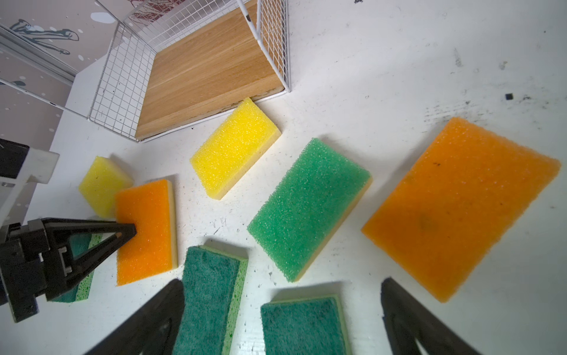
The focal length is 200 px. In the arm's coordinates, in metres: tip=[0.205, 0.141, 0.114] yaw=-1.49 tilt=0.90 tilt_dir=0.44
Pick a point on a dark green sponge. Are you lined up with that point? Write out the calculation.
Dark green sponge: pixel (304, 327)
Where the gripper would land, going straight down: (327, 270)
Offset right in the image ~ -0.018 m
Offset up in the image ~ -0.039 m
Image right, in the arm's axes = (cos(yaw), sin(yaw)) = (cos(-1.49), sin(-1.49)) = (0.081, -0.997)
Image up, in the arm's axes = (-sin(yaw), cos(yaw)) = (0.997, 0.081)
Move = offset right * image right + offset up * image up = -0.018 * (0.081, -0.997) + (-0.039) * (0.997, 0.081) = (-0.040, 0.015) m
Target = tip + move = (0.205, 0.141) + (-0.040, 0.015) = (0.165, 0.156) m
Length of the move = sqrt((-0.040)**2 + 0.015**2) = 0.043 m
Lined up (within 0.02 m)? 0.043 >= 0.02, so no
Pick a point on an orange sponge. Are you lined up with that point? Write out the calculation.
Orange sponge: pixel (473, 182)
Where the gripper would land, going straight down: (327, 270)
Offset right in the image ~ 0.116 m
Offset up in the image ~ 0.058 m
Image right, in the arm's axes = (cos(yaw), sin(yaw)) = (cos(-1.49), sin(-1.49)) = (0.081, -0.997)
Image up, in the arm's axes = (-sin(yaw), cos(yaw)) = (0.997, 0.081)
Move = offset right * image right + offset up * image up = 0.116 * (0.081, -0.997) + 0.058 * (0.997, 0.081) = (0.067, -0.111) m
Target = tip + move = (0.205, 0.141) + (0.067, -0.111) = (0.272, 0.030) m
Length of the move = sqrt(0.067**2 + (-0.111)**2) = 0.130 m
Lined up (within 0.02 m)? 0.130 >= 0.02, so no
